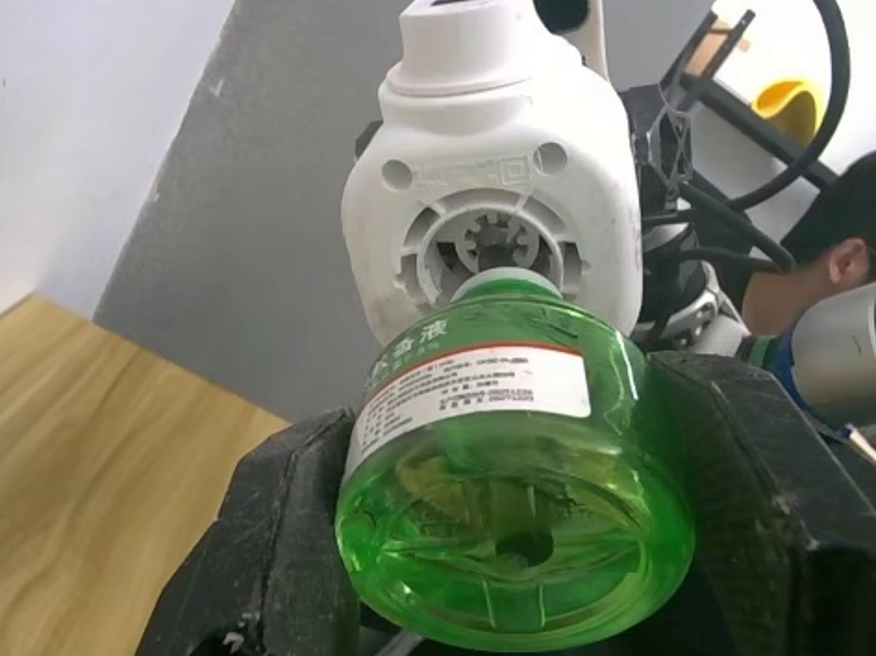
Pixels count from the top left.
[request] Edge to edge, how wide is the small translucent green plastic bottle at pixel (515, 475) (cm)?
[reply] about 3.6 centimeters
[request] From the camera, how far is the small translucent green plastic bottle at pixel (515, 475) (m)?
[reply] about 0.081 meters
